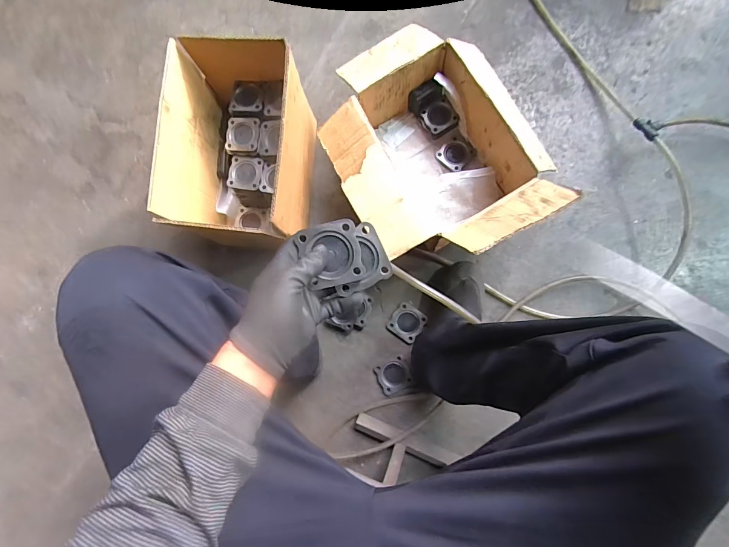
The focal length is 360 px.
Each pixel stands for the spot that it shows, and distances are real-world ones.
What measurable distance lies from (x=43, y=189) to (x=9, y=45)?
0.453m

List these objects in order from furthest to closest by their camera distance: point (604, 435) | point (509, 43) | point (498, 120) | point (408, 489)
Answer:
point (509, 43) > point (498, 120) > point (408, 489) > point (604, 435)

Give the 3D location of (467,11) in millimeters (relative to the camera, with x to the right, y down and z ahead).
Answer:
(245, -622, 865)

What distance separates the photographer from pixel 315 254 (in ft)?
1.291

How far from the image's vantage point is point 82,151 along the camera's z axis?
0.951 m

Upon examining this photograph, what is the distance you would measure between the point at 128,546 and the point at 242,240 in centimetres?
59.1

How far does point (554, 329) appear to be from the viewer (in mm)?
457

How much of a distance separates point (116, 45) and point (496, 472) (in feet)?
4.193

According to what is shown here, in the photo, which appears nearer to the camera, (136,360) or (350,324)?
(136,360)

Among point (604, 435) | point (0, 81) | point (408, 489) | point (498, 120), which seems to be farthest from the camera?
point (0, 81)

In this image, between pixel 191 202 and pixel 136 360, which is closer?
pixel 136 360

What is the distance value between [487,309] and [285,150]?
502 millimetres

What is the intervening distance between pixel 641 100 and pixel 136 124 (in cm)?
119.2

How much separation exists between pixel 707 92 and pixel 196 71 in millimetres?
1053

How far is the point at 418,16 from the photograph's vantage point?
2.849 ft

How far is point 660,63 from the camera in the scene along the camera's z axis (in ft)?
2.599

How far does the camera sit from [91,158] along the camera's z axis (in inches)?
37.33

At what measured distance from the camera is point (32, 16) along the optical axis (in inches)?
39.68

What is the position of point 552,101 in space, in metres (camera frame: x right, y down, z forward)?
(0.417, -0.382, 0.809)

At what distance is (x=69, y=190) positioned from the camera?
0.937 meters

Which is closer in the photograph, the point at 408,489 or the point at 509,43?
the point at 408,489

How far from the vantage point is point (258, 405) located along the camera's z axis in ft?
1.076

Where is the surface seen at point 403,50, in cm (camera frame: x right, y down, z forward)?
(7.5, -42.9, 70.2)
